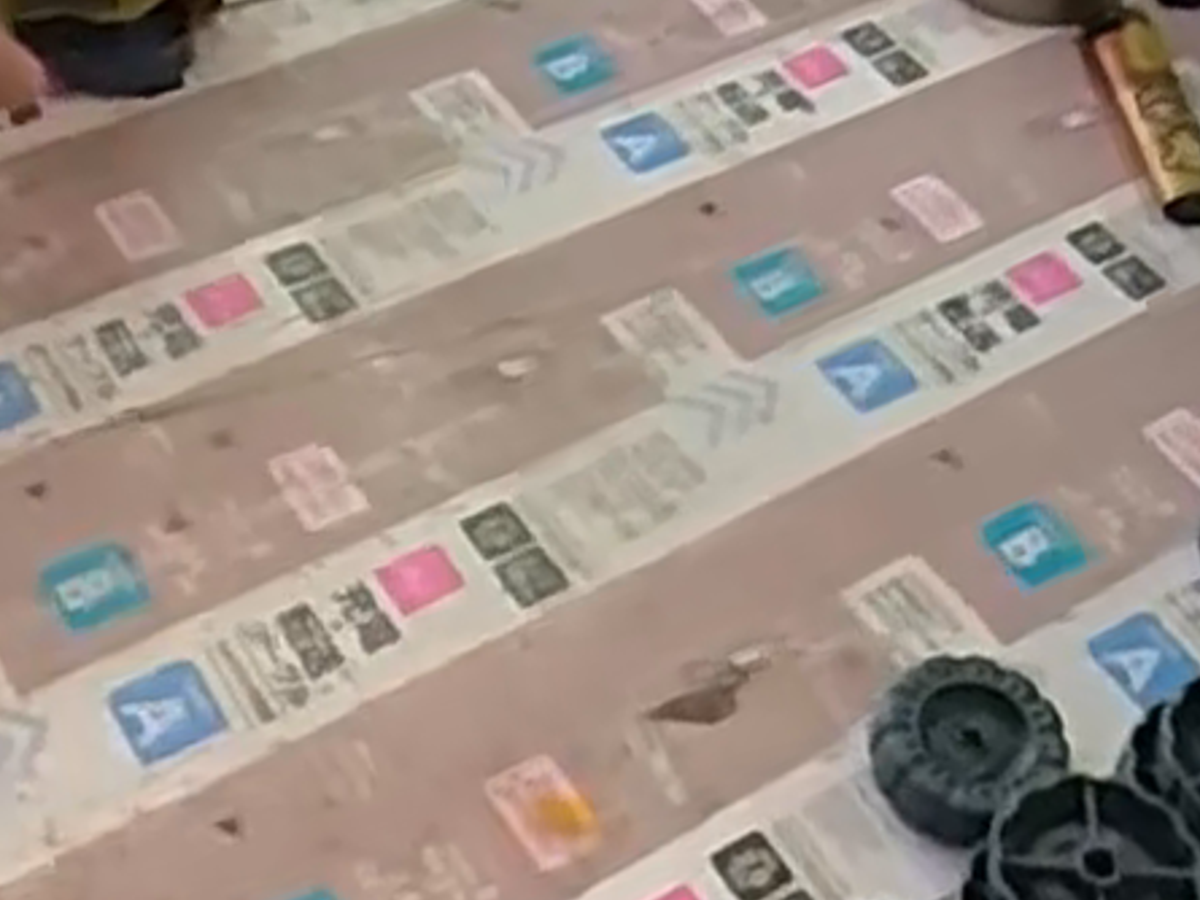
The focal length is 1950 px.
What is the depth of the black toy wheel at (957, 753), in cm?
40.2
